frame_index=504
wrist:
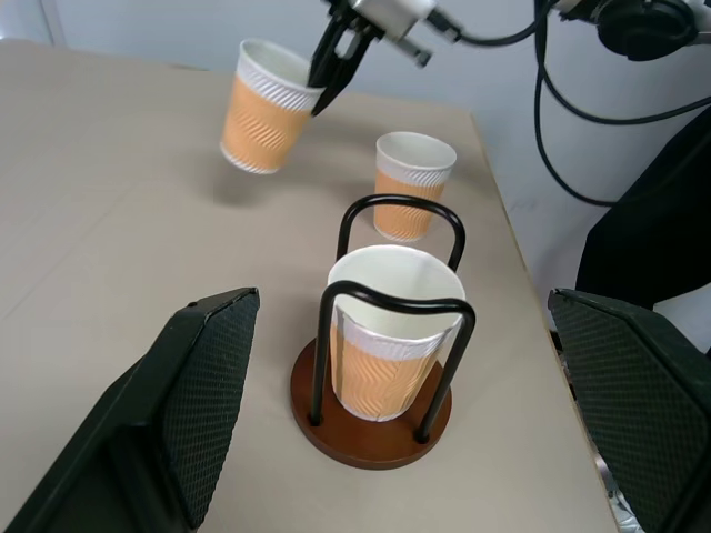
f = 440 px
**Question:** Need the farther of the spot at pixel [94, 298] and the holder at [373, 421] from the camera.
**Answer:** The spot at pixel [94, 298].

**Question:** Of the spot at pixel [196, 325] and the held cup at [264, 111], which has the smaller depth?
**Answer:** The spot at pixel [196, 325].

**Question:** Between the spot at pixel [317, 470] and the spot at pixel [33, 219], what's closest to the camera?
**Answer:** The spot at pixel [317, 470].

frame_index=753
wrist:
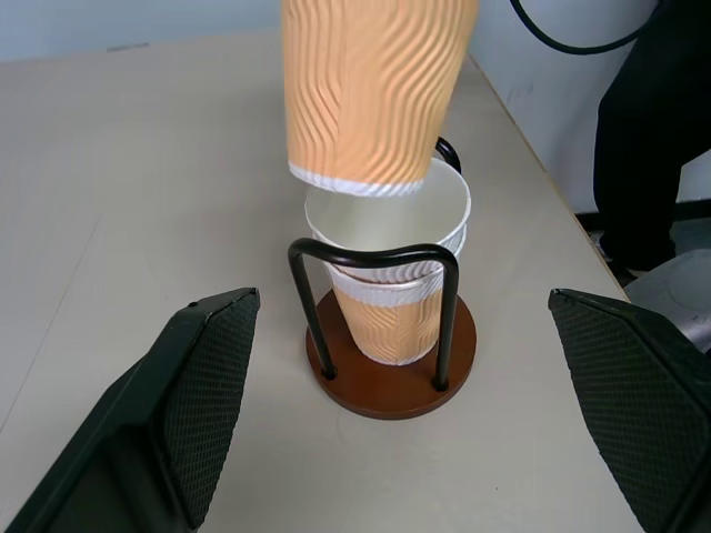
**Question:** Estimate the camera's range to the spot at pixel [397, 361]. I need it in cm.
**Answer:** 24.8 cm.

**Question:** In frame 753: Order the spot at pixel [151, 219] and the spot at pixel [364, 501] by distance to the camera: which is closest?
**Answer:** The spot at pixel [364, 501].

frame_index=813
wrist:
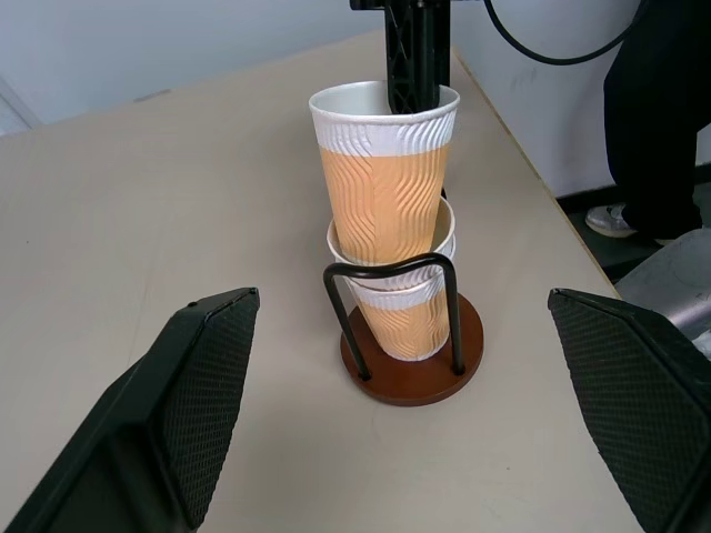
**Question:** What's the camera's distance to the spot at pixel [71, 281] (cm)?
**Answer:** 43.3 cm.

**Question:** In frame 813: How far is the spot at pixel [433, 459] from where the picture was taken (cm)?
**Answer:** 26.1 cm.

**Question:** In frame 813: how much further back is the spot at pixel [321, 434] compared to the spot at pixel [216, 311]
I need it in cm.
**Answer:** 20.2 cm.

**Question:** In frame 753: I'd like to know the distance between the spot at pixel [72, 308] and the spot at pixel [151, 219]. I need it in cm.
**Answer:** 9.3 cm.

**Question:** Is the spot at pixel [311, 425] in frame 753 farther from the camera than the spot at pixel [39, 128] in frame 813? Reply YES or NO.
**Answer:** NO.

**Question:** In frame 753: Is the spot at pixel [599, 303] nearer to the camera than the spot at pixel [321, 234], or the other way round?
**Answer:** The spot at pixel [599, 303].

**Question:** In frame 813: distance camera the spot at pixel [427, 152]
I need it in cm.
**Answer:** 18.8 cm.

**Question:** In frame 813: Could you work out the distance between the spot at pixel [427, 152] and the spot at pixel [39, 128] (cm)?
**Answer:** 78.1 cm.

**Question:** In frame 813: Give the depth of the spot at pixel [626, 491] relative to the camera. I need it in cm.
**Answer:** 7.6 cm.

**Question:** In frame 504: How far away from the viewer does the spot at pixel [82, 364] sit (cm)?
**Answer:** 28.1 cm.

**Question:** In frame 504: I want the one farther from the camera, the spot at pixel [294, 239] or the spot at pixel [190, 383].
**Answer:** The spot at pixel [294, 239].

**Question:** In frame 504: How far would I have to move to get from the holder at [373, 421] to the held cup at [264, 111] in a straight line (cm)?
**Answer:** 23.9 cm.

